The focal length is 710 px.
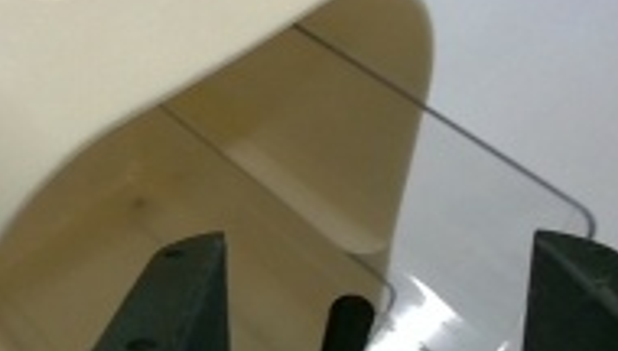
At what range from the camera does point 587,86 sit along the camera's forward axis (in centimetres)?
44.3

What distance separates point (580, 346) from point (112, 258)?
10.46 inches

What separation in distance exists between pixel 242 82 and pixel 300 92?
3.0 cm

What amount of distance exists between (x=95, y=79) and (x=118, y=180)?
0.793 ft

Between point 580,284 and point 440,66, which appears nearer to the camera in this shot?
point 580,284

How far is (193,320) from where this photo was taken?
0.080 m

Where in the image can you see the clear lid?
(447, 336)

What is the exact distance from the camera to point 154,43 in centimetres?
11.7

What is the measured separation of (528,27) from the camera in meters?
0.482

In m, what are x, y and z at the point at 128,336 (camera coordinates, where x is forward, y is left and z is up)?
(0.076, 0.020, -0.018)

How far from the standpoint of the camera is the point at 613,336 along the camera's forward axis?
0.079 metres

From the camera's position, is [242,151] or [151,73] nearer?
[151,73]

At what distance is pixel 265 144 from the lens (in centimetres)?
24.5

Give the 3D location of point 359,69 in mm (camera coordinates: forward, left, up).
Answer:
(191, -13, 28)

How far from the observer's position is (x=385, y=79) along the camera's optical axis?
0.614 feet

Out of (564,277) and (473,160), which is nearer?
(564,277)

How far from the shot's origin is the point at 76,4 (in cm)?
12.3

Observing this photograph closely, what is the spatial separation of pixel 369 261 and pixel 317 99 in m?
0.057
